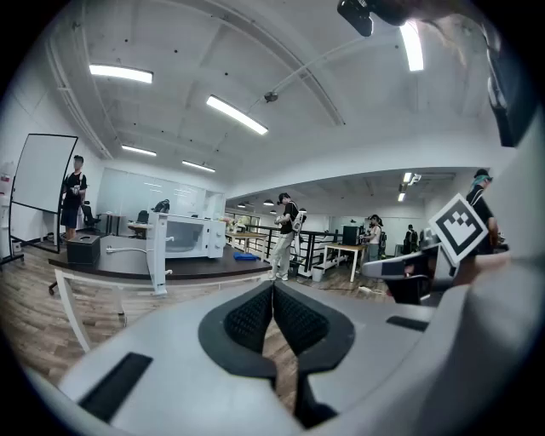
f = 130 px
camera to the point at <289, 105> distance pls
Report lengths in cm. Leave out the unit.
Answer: 231.2
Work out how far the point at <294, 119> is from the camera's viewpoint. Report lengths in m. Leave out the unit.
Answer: 2.742
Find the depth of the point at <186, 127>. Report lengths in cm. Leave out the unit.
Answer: 309.7
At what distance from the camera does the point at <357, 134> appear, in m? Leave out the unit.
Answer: 2.138
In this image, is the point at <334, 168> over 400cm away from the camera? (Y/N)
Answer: N.
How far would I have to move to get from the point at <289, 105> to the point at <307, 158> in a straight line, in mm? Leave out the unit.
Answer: 1337
